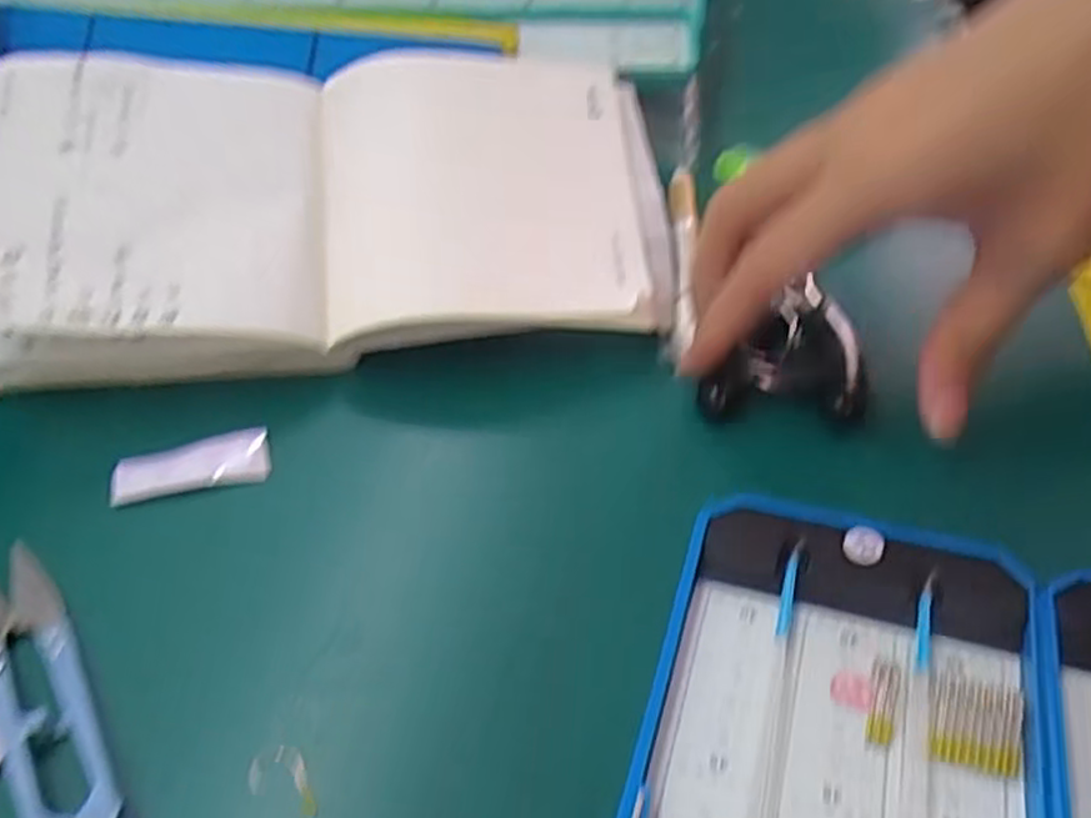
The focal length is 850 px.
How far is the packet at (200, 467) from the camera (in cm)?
26.9
